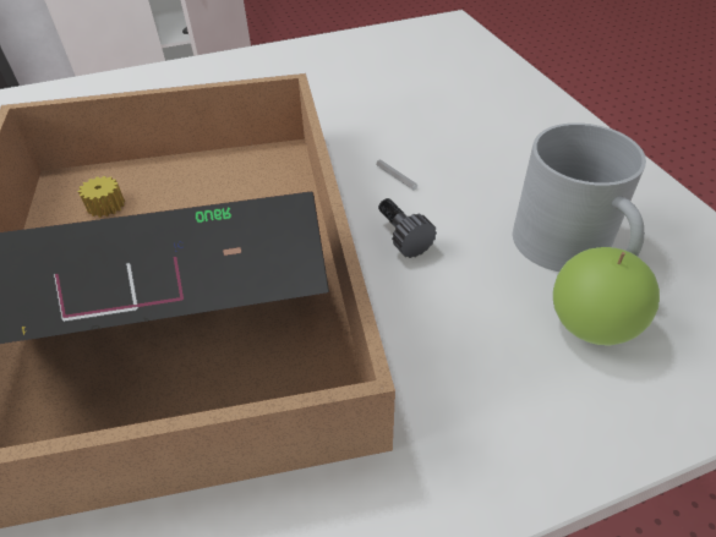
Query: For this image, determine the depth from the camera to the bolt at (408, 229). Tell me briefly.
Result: 49.1 centimeters.
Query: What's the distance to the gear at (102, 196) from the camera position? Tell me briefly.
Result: Approximately 55.0 centimeters.
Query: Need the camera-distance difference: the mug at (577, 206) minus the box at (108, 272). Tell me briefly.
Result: Close to 11.8 centimeters.
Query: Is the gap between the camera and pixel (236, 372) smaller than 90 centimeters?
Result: Yes
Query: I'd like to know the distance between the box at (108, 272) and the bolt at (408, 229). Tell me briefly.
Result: Just about 24.9 centimeters.
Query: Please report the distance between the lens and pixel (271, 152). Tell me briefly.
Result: 63.5 centimeters from the camera.
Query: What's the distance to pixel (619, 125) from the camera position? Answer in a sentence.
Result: I'd estimate 194.5 centimeters.
